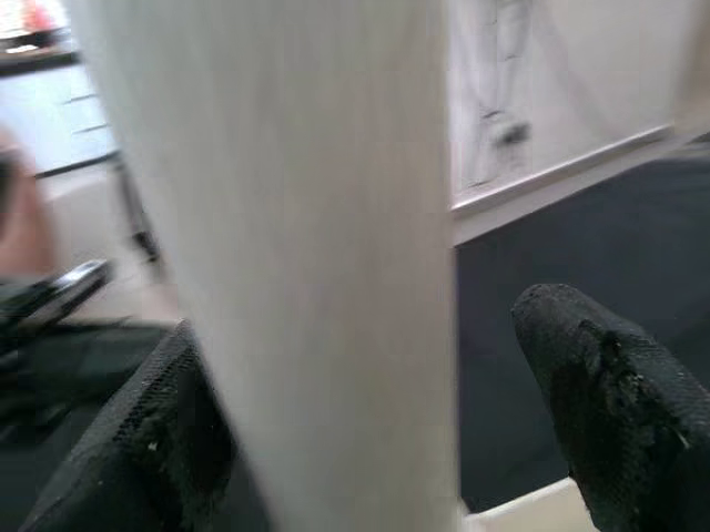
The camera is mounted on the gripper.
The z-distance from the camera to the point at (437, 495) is 73 mm.
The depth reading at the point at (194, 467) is 65 mm.
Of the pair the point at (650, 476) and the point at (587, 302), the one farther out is the point at (587, 302).
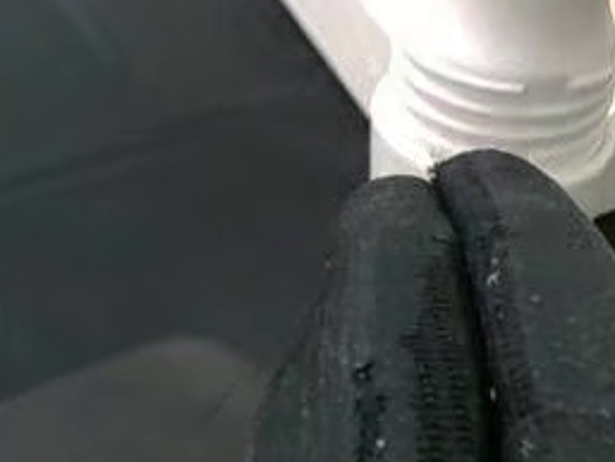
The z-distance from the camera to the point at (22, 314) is 172 mm.
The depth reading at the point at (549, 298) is 61 mm.
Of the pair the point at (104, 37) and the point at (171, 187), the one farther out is the point at (104, 37).
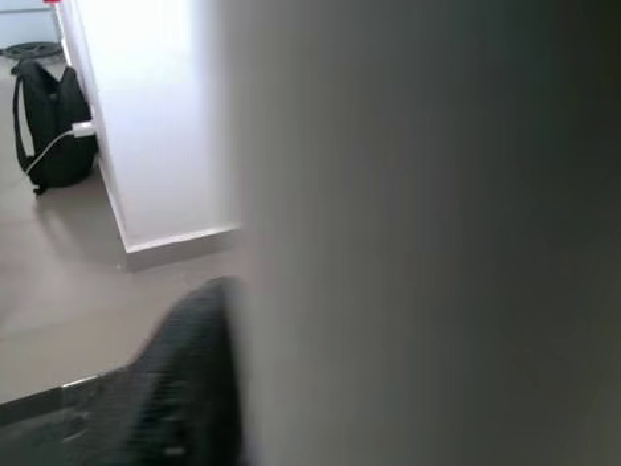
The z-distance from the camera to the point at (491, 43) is 48 mm.
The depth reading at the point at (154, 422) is 66 mm.
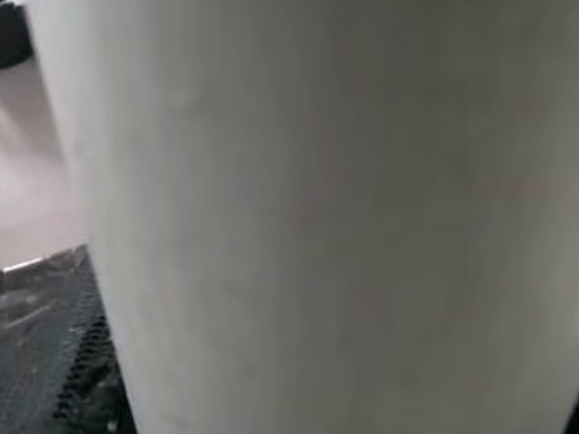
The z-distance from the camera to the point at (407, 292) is 53 mm.
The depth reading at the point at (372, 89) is 45 mm.
